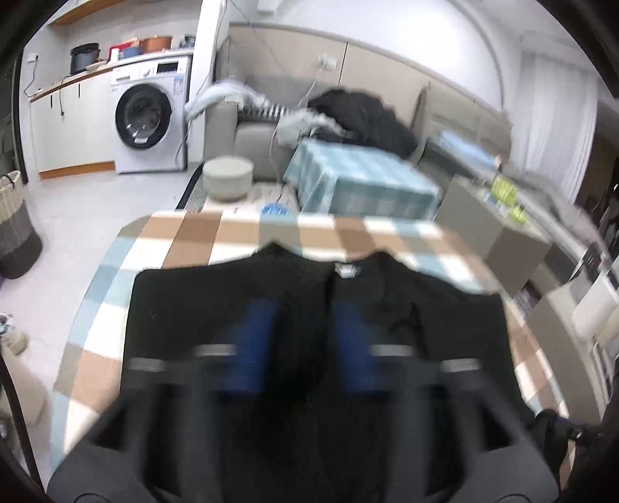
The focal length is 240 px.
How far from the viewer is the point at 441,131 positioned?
7.795 ft

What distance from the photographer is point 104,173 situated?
157.2 cm

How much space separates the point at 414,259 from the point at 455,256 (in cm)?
13.6

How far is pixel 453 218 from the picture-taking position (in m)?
0.825

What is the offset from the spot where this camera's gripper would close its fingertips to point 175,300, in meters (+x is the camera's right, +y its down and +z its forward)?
(-0.154, 0.036, 0.123)

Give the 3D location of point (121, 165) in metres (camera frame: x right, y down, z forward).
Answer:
(-1.620, -0.686, 1.575)

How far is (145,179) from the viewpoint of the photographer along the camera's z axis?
1583 mm

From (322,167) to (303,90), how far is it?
5.097 feet

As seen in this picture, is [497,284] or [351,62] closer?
[497,284]

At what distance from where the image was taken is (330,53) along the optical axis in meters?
1.918

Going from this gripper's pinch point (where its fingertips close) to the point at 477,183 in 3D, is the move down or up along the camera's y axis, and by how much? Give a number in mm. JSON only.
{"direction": "up", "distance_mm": 317}

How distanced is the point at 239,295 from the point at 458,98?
11.301 feet

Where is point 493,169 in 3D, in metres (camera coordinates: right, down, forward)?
(2.506, -0.959, 2.231)

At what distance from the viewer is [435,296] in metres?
0.321

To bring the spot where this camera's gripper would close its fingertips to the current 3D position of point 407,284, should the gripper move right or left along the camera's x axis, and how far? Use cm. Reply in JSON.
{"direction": "right", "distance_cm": 16.2}

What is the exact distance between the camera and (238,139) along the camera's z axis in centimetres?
146.3

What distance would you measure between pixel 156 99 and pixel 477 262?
86.23 inches

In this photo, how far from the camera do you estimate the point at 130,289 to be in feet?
0.860

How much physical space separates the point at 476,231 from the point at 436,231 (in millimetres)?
304

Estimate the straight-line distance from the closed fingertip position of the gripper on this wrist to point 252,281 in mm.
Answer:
174

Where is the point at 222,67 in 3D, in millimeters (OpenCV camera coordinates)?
(-659, -1446, 1479)

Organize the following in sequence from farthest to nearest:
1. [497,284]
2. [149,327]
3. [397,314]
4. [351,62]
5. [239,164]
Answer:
[351,62] → [239,164] → [497,284] → [397,314] → [149,327]

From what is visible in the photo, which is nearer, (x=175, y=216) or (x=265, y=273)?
(x=265, y=273)

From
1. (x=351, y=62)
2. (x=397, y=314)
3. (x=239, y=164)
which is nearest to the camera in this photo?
(x=397, y=314)

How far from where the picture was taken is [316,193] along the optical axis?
1.066 m

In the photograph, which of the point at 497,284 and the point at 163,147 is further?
the point at 163,147

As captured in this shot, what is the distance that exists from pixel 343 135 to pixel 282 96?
0.991 metres
